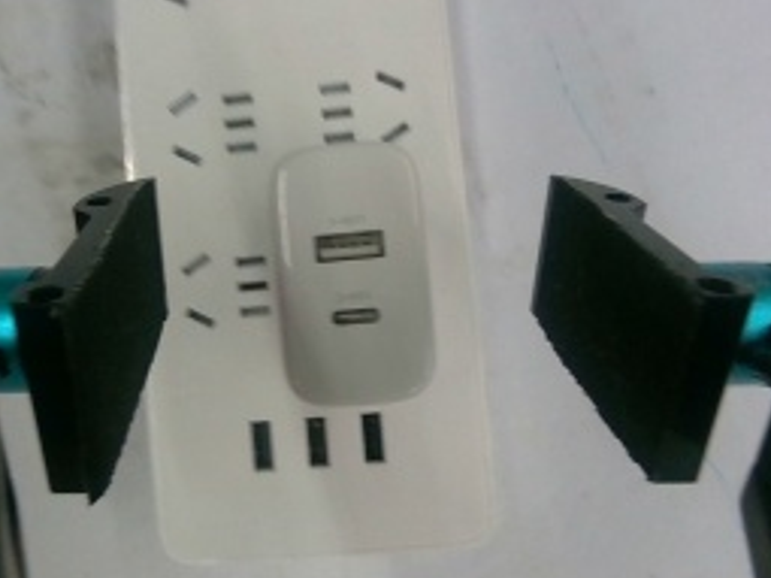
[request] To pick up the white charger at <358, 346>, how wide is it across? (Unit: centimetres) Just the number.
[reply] 3.7
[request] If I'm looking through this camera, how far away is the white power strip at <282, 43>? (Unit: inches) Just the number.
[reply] 6.7
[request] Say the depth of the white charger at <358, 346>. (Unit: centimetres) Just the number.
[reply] 16.5
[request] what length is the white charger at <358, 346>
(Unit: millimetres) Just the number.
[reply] 65
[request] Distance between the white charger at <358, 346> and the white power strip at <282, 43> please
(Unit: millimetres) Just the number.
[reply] 80
